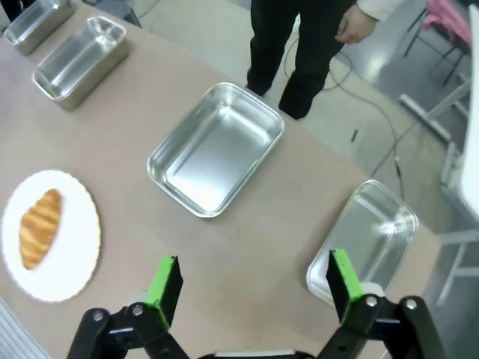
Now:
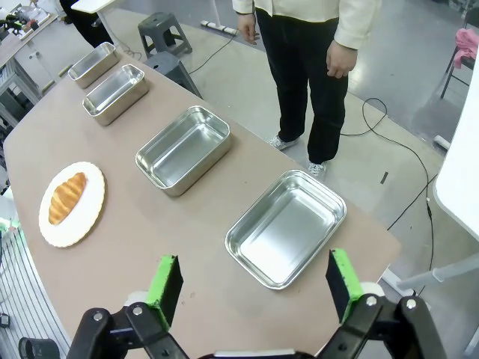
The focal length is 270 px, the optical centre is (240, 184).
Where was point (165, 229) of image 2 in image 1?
[207, 263]
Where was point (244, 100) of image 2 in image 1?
[199, 50]
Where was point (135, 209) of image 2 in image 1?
[153, 239]
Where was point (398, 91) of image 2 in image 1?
[363, 46]
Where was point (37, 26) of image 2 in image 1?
out of view
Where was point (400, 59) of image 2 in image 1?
hidden
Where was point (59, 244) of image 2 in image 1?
[50, 299]
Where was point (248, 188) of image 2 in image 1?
[304, 197]
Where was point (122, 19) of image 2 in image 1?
out of view
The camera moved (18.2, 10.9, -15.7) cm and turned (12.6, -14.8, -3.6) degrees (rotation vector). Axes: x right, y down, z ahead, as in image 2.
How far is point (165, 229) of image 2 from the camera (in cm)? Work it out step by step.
Same point in image 1: (207, 263)
Lens distortion: small
Corrected for the turn = (207, 263) rotated by (-12.6, 14.8, 3.6) degrees = (270, 333)
Parallax in x = 270 − 165 = 105 px
Pixels from centre = 270 − 240 = 30 px
Depth = (focal length × move right − pixels from centre × move ahead) / parallax = (270 × 18.2 − 30 × (-15.7)) / 105 = (4914 − (-471)) / 105 = 5385 / 105 = 51.3 cm
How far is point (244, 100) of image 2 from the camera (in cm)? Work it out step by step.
Same point in image 1: (199, 50)
Lens distortion: too large to triangulate
Depth by eye ≈ 185.7 cm
